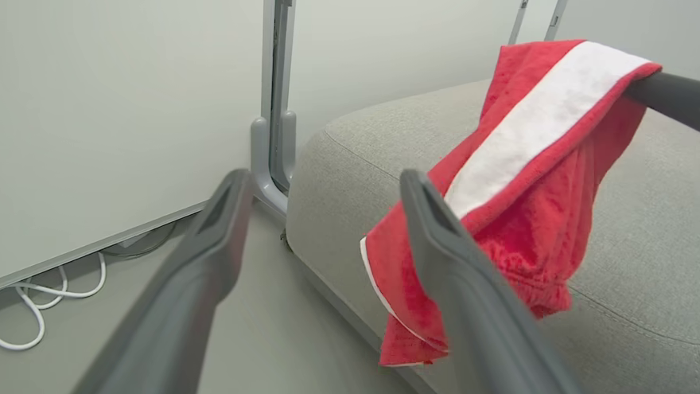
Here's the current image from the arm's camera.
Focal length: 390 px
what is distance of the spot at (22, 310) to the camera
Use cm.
About 64.3 cm.
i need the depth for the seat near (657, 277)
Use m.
About 0.367 m from the camera.
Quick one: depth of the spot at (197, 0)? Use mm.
The camera is 598 mm from the spot at (197, 0).
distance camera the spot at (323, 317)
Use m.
It's roughly 0.719 m from the lens.
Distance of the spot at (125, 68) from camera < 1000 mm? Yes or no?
yes
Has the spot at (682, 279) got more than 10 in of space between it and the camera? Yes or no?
yes
